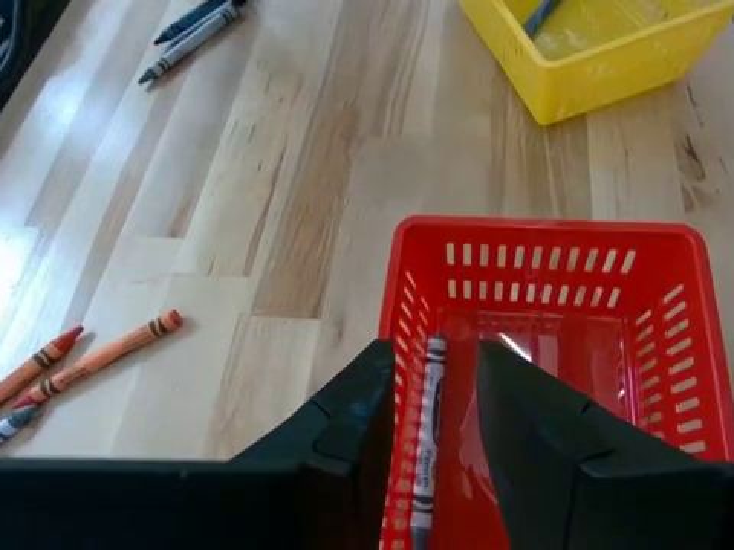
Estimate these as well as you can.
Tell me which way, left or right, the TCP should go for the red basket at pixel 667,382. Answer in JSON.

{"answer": "right"}

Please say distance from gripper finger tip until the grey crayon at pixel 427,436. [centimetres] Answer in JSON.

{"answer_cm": 10.8}

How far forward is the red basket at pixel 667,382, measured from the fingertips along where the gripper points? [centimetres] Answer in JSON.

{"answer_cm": 6.4}

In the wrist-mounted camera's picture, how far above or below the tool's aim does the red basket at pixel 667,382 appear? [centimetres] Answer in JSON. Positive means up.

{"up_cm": -4.4}

